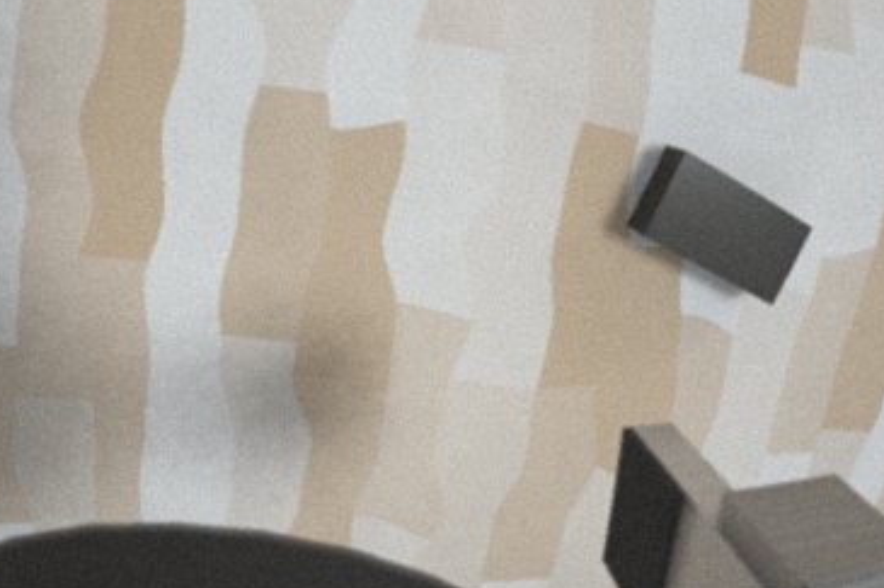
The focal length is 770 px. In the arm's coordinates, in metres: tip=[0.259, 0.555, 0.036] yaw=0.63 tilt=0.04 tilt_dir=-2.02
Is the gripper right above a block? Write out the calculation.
Block: at (720, 223)
Spot straight below the gripper: (295, 332)
Error right in the picture ~ 0.096 m
Error up in the picture ~ 0.029 m
Picture right, in the arm's axes = (cos(yaw), sin(yaw)) = (cos(0.63), sin(0.63)) = (0.808, 0.589)
Picture up, in the arm's axes = (-sin(yaw), cos(yaw)) = (-0.589, 0.808)
Move = error right * picture right + error up * picture up = 0.096 * (0.808, 0.589) + 0.029 * (-0.589, 0.808) = (0.060, 0.080) m
Target = tip + move = (0.259, 0.555) + (0.060, 0.080) = (0.319, 0.635) m
Distance to move = sqrt(0.060**2 + 0.080**2) = 0.100 m
Lined up (within 0.02 m)? 0.100 >= 0.02, so no
